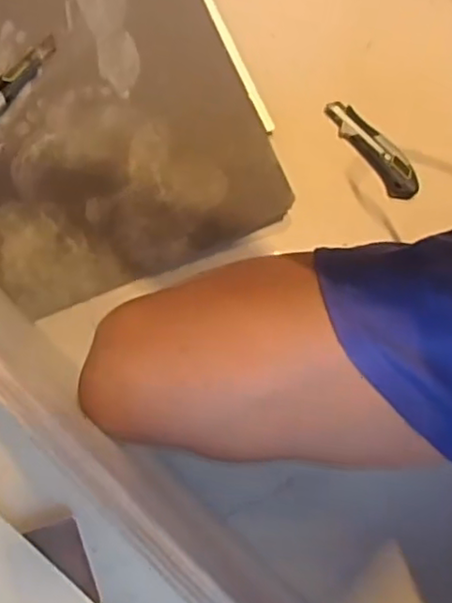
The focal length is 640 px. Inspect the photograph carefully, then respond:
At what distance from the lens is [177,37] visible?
822mm

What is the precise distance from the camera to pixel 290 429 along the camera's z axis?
0.472m

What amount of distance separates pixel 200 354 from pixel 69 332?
343mm

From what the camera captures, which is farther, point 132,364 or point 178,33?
point 178,33

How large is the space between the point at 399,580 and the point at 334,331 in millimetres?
437

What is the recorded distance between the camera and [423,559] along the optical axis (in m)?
0.773

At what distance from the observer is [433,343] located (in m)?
0.449

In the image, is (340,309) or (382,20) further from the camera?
(382,20)

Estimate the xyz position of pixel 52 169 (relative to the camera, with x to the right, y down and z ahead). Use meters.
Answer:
(-0.216, -0.166, 0.803)

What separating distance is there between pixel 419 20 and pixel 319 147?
21.5cm

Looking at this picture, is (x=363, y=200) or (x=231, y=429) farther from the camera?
(x=363, y=200)

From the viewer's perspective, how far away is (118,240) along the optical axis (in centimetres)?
76.9

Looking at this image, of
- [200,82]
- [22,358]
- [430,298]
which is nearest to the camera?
[430,298]

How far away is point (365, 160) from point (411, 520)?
450 millimetres

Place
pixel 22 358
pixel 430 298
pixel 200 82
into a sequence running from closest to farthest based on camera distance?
pixel 430 298 → pixel 22 358 → pixel 200 82

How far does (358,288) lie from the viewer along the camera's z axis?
18.15 inches

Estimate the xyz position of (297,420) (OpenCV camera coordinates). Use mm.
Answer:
(53, 87, 469)

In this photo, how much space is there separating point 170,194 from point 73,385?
0.836 ft

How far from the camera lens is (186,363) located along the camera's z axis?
1.511 ft

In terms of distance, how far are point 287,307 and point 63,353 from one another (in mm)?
378

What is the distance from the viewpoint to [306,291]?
1.524ft

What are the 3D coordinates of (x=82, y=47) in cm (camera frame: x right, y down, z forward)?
(-18.3, -32.5, 82.1)

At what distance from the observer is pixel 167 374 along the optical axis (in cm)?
46.1
